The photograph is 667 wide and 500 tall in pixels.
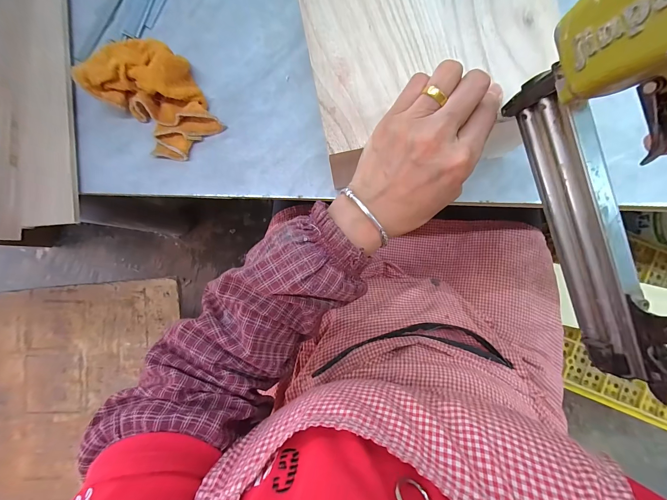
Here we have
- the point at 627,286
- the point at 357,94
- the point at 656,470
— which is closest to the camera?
the point at 627,286

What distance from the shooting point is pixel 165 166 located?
1.156ft

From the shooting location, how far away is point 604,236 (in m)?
0.178

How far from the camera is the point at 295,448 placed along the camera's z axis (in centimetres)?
16.4

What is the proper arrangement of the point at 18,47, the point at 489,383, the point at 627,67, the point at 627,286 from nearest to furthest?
the point at 627,67
the point at 627,286
the point at 489,383
the point at 18,47

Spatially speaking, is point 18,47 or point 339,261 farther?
point 18,47

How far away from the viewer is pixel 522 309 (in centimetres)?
39.8

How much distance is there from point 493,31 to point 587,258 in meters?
0.184

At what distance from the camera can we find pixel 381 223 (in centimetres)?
21.7

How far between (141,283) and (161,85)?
430 millimetres

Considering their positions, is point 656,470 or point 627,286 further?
point 656,470

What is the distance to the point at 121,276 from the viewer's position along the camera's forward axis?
1098 millimetres

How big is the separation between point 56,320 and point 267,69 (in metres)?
0.658

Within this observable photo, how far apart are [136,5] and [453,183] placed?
444 mm

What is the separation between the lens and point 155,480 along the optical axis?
0.544 ft

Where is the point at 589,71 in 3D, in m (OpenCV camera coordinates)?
(0.118, -0.083, 0.135)

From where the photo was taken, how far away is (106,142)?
35.6 cm

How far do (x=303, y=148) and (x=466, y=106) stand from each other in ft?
0.664

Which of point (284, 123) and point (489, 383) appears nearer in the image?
point (489, 383)

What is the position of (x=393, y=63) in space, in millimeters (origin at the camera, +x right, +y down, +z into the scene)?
(48, -146, 228)

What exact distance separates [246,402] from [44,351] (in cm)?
69.3

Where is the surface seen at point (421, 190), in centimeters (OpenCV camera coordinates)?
(6.1, -4.1, 20.1)

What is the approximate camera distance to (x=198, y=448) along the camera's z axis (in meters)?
0.188
